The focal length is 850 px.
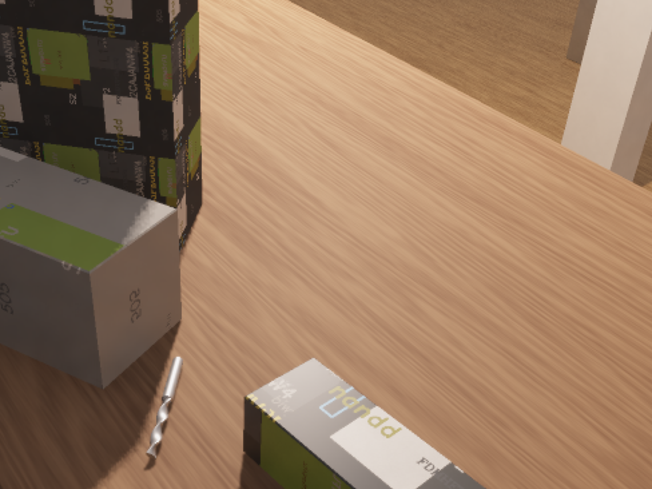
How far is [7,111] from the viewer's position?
500 mm

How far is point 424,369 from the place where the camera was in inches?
18.24

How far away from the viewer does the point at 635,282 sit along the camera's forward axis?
1.797ft

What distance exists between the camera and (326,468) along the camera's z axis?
0.353 metres

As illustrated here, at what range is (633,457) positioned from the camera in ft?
1.371

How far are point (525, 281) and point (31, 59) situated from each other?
12.66 inches

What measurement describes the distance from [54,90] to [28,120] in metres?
0.027

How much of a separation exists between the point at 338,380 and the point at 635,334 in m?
0.207

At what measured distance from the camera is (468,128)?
2.372 feet

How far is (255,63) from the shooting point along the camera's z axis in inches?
31.81

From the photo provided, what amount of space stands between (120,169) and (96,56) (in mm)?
69

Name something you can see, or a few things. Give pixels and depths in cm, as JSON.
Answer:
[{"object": "box", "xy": [43, 261], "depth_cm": 40.5}]

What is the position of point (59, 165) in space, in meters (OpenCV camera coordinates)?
(-0.158, -0.047, 0.515)

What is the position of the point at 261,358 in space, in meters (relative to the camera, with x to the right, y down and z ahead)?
(-0.035, 0.062, 0.462)

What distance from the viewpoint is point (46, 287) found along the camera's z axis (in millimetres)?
414
